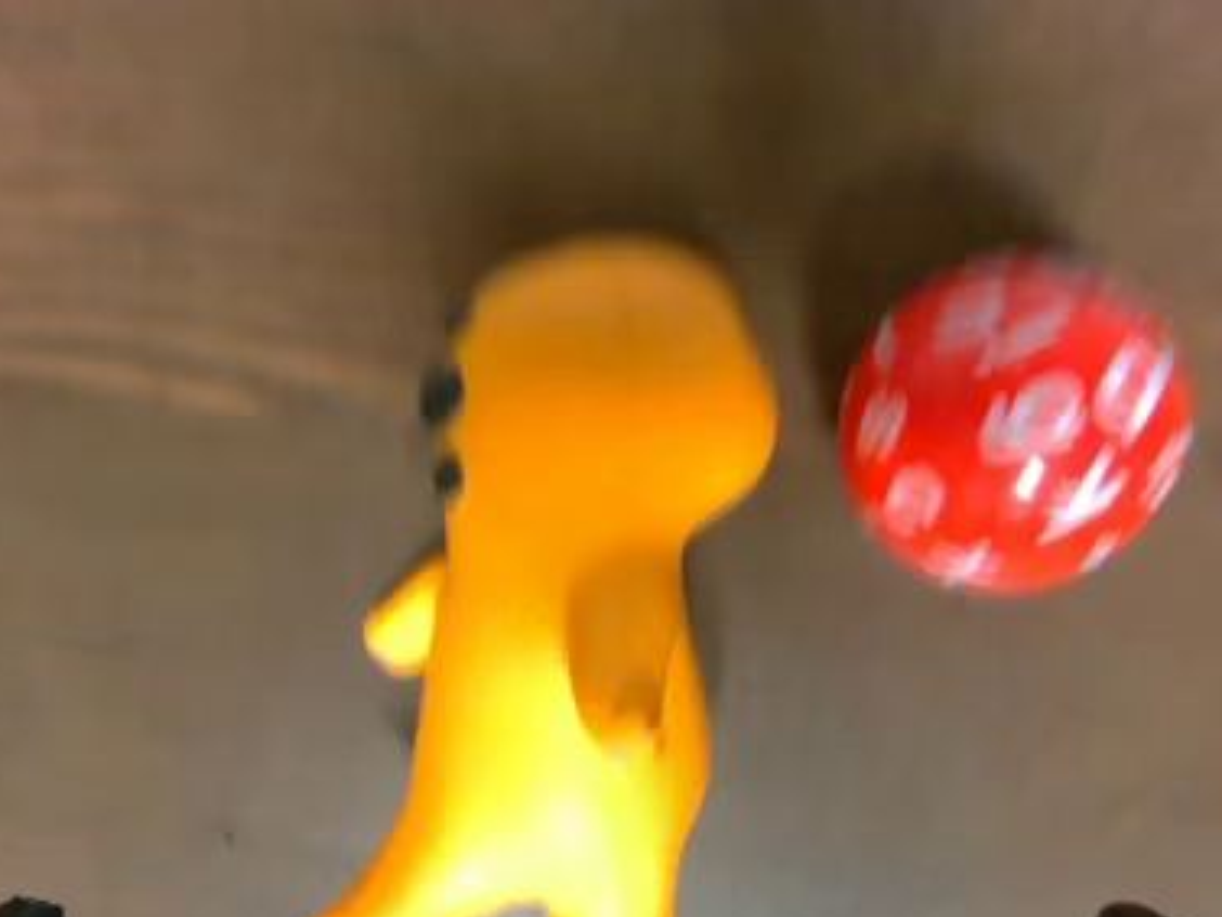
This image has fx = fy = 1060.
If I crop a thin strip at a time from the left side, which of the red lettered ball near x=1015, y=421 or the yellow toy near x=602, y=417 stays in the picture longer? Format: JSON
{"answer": "the red lettered ball"}
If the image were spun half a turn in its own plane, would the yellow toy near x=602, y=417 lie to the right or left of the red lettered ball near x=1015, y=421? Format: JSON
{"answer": "right"}
